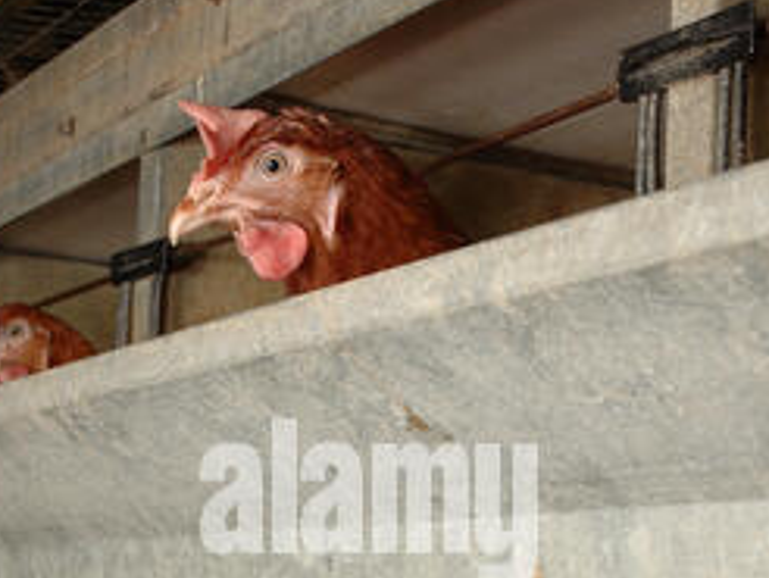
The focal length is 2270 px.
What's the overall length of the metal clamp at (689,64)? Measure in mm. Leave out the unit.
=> 88
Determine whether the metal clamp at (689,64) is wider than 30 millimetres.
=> Yes
